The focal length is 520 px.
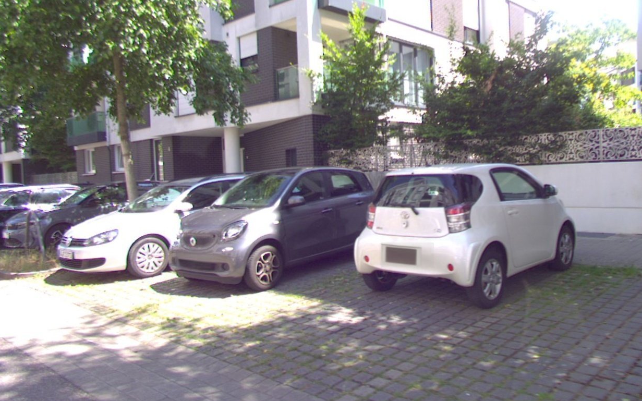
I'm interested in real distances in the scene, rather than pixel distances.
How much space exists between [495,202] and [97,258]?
227 inches

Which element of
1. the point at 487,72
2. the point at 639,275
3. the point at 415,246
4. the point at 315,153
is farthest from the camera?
the point at 315,153

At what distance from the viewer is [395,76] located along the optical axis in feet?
46.0

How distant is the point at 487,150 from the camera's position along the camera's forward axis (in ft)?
35.8

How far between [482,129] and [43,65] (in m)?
9.06

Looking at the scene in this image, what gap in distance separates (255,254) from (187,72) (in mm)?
4444

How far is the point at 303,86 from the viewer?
1521cm

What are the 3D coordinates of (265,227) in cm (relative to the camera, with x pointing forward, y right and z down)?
(684, -70, 33)

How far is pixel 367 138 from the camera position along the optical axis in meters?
14.1

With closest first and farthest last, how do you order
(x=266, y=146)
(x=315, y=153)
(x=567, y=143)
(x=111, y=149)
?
(x=567, y=143) → (x=315, y=153) → (x=266, y=146) → (x=111, y=149)

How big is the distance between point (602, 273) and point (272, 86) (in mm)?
12181

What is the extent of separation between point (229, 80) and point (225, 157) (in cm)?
826

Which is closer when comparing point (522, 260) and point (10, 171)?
point (522, 260)

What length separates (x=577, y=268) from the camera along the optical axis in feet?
21.6

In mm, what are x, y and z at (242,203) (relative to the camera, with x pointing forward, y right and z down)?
(7330, -1059, 39)

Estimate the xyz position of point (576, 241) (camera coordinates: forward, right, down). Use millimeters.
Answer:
(6703, 3440, 546)

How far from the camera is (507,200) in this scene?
5.52 metres

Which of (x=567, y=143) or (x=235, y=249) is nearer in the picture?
(x=235, y=249)

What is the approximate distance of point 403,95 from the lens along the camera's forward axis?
48.4 ft

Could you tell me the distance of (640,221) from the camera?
8.96 meters

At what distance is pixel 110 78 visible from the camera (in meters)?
13.0

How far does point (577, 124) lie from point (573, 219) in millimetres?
3956
